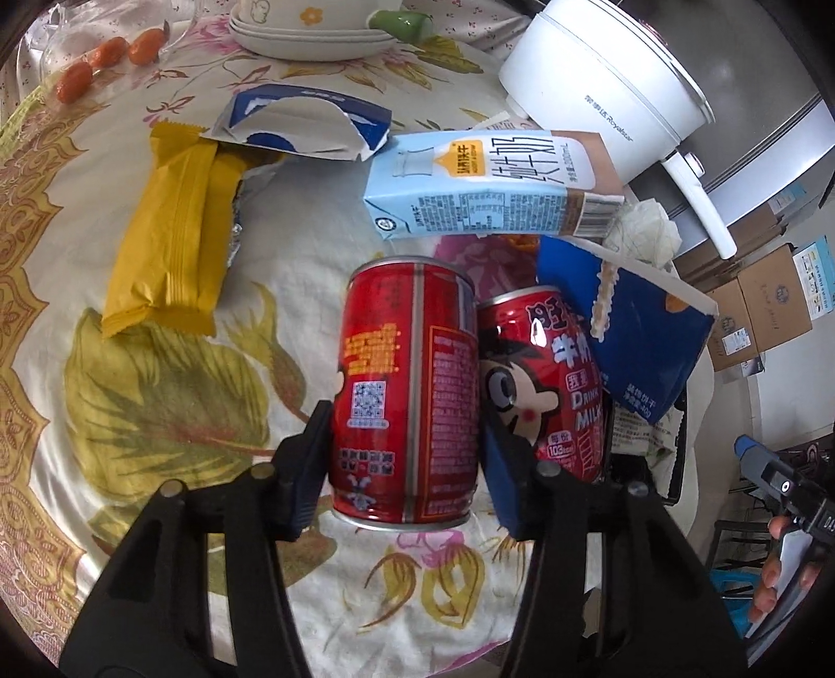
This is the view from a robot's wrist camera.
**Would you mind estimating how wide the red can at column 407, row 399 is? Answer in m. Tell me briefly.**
Best guess: 0.041 m.

